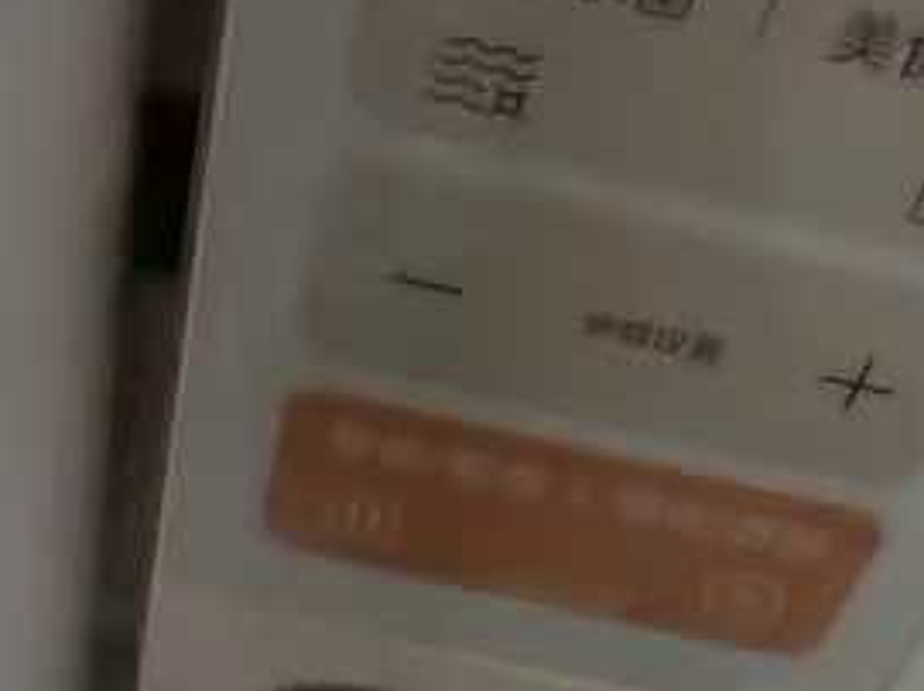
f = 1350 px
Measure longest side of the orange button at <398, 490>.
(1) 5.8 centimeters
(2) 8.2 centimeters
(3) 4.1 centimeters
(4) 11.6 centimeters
(1) 5.8 centimeters
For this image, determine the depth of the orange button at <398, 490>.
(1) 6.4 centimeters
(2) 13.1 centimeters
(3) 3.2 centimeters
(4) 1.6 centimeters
(2) 13.1 centimeters
